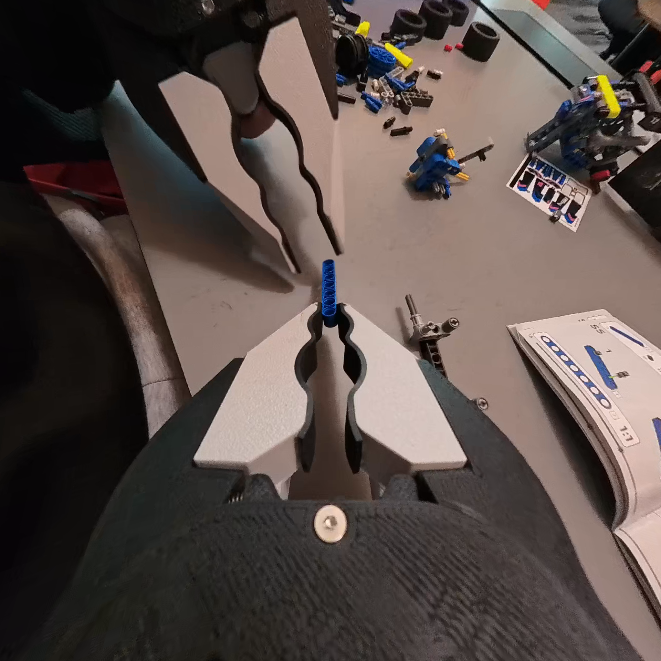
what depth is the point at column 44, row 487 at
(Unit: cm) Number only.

11.2

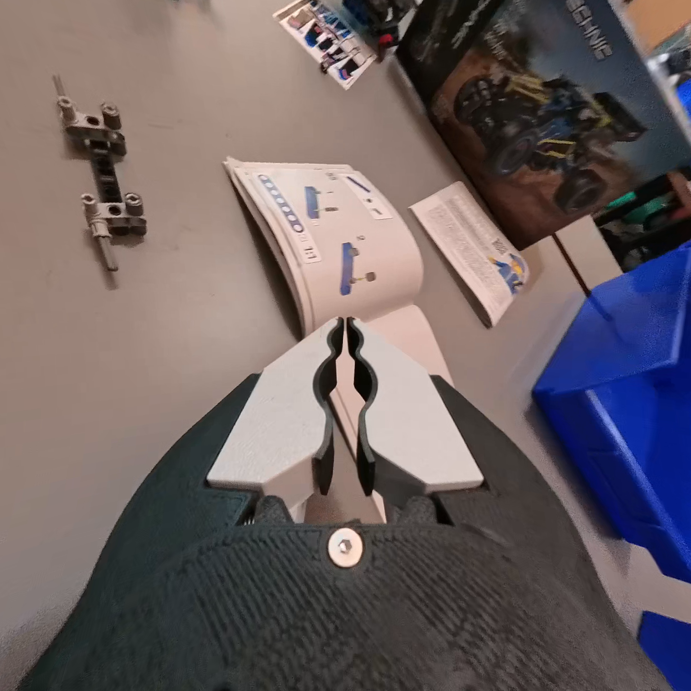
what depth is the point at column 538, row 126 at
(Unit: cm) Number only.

26.6

